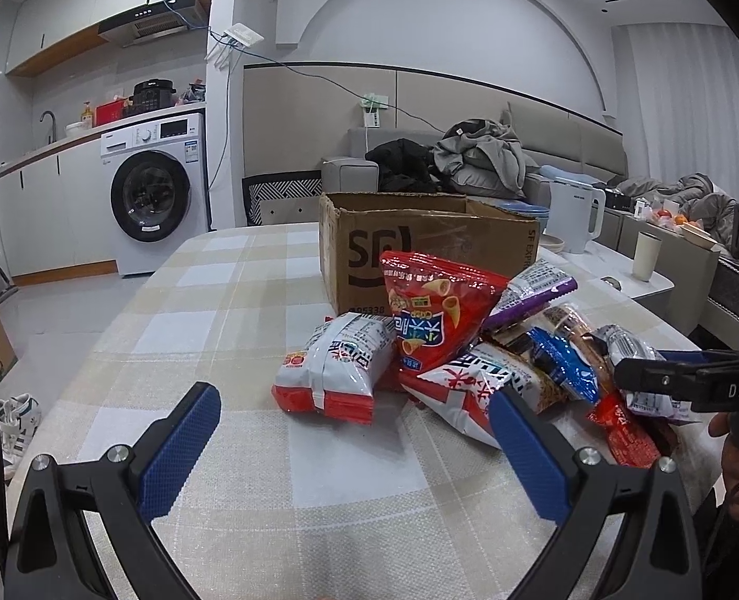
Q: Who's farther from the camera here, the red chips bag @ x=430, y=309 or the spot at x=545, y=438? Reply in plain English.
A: The red chips bag @ x=430, y=309 sits farther back.
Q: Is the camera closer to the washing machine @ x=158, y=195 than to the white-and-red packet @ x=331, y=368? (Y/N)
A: N.
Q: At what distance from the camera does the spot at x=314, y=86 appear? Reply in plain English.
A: The depth is 1962 millimeters.
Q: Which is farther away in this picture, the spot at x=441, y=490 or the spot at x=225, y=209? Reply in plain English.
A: The spot at x=225, y=209 is more distant.
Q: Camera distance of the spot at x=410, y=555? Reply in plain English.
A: Looks like 135 millimeters.
